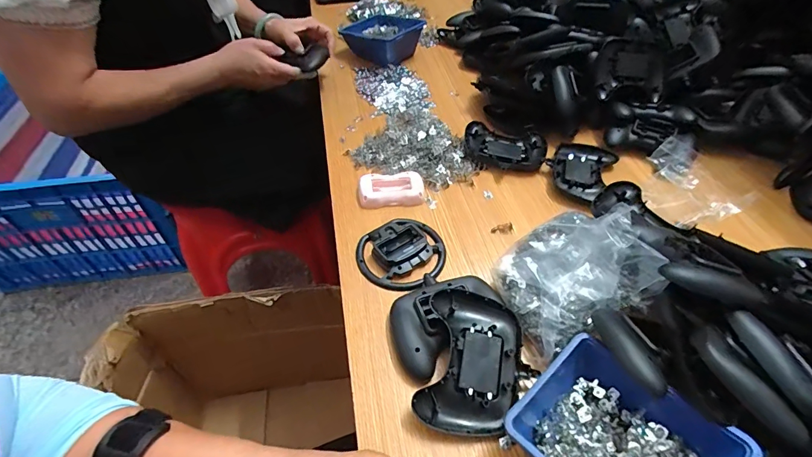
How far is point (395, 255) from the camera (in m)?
0.460
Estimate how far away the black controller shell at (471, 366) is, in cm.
37.0
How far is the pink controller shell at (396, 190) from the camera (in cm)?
53.3
